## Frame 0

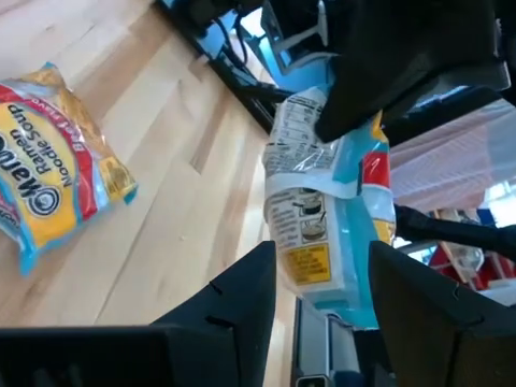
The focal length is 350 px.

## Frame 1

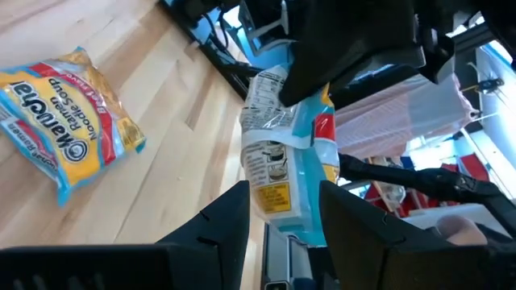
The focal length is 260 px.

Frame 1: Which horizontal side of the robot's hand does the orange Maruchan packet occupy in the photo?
left
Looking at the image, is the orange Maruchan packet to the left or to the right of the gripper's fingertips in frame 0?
left
